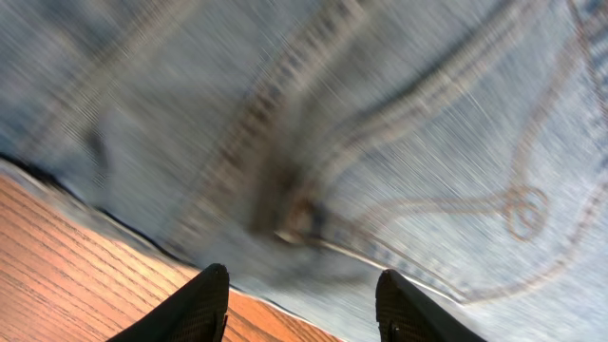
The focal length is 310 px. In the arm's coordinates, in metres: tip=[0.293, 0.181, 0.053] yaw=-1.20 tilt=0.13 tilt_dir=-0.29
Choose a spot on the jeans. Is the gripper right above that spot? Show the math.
Jeans: pixel (313, 142)
Spot straight below the gripper: (293, 197)
Gap right in the image ≈ 0.010 m
Gap up in the image ≈ 0.027 m
Image right, in the arm's axes = (cos(yaw), sin(yaw)) = (cos(-1.20), sin(-1.20)) = (0.362, -0.932)
Image up, in the arm's axes = (-sin(yaw), cos(yaw)) = (0.932, 0.362)
Move = gap right × image right + gap up × image up = 0.010 × (0.362, -0.932) + 0.027 × (0.932, 0.362) = (0.029, 0.000) m
New position = tip + move = (0.293, 0.181) + (0.029, 0.000) = (0.322, 0.181) m
Distance to move = √(0.029² + 0.000²) = 0.029 m
Lined up (within 0.02 m)? 0.029 ≥ 0.02, so no
